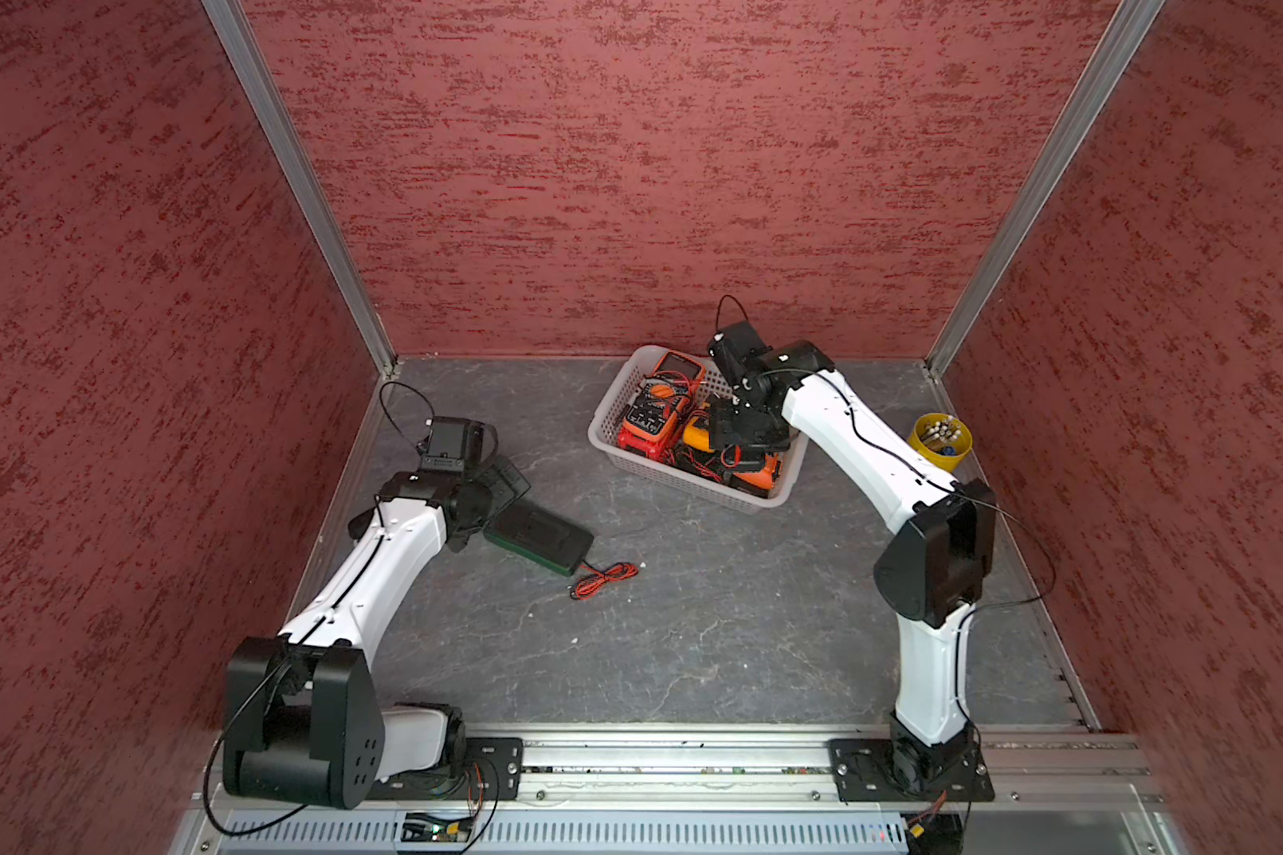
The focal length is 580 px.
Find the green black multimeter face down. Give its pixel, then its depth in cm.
(559, 544), 92.8 cm
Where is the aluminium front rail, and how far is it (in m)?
(563, 769), 0.767 m
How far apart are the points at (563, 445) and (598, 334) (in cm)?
26.7
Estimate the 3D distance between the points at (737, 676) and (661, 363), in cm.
51.5
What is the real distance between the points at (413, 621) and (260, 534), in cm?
26.2
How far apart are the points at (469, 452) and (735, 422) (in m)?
0.35
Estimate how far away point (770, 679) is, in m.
0.83
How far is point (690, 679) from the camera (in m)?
0.83
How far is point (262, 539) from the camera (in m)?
0.86
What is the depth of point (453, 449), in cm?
67.2
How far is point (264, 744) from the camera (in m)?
0.41
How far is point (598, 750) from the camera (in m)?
0.78
